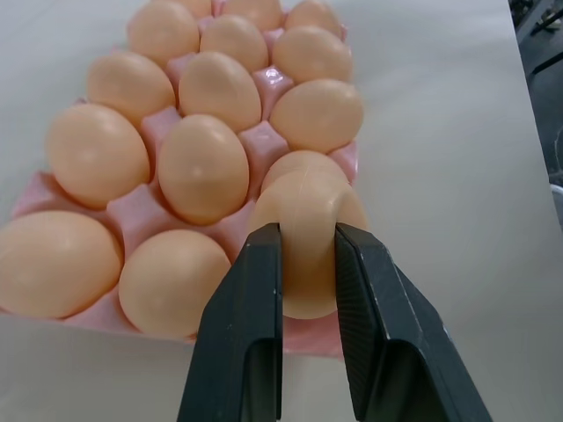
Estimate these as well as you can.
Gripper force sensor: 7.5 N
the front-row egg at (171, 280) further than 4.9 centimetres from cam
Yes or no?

yes

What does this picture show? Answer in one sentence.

A dark two-fingered gripper is holding an egg over a pink tray filled with light brown eggs on a white surface.

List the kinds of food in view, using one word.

Eggs

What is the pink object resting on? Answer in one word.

Table

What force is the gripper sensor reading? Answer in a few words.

7.5 N

